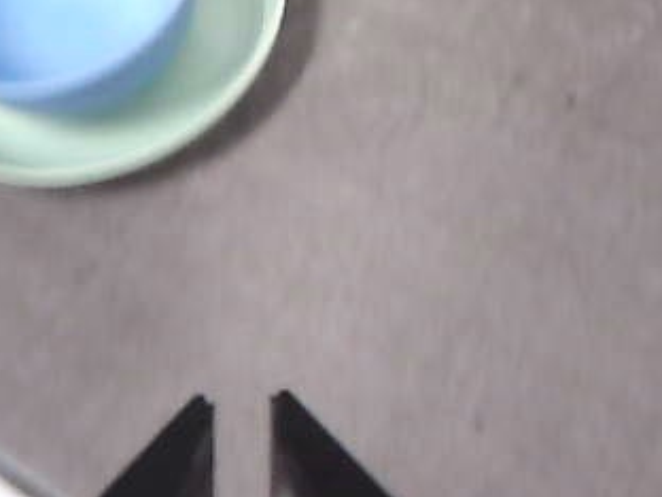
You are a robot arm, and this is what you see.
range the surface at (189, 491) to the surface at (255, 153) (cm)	34.6
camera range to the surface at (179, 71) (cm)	45.3
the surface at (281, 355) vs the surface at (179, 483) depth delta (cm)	29.4
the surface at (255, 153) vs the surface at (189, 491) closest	surface at (189, 491)
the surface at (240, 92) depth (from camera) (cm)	43.1
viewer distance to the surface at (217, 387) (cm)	38.7
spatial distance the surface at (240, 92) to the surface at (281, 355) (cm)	12.3
